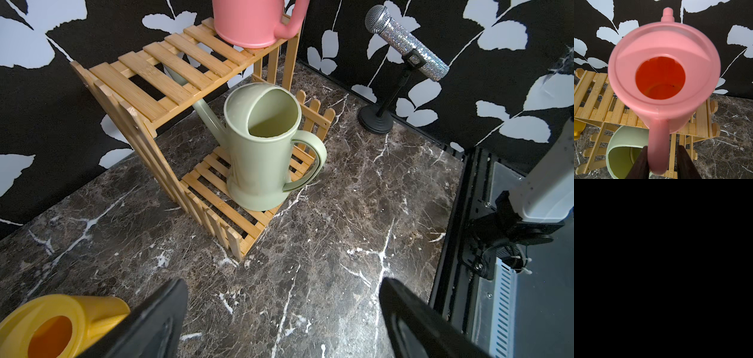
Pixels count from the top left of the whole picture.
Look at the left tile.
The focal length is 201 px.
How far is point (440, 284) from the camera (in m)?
0.432
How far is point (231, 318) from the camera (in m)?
0.351
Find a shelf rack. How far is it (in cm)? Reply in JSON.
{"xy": [159, 79], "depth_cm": 22.1}
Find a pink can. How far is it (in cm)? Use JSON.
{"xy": [248, 21], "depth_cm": 24.7}
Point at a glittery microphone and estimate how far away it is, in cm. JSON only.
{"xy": [407, 43], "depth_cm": 46.4}
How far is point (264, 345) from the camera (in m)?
0.338
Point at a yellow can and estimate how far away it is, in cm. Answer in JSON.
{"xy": [62, 326], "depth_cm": 24.3}
